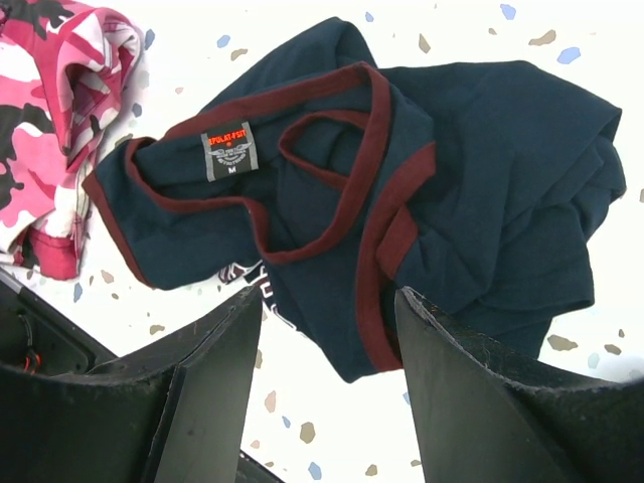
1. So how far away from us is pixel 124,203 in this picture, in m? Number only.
0.336
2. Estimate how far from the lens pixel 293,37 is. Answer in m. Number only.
0.332
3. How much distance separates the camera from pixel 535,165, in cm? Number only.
22.8
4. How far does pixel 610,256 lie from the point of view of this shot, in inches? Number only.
10.8
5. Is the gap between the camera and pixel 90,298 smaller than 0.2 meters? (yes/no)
no
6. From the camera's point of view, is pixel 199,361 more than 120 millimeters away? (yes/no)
no
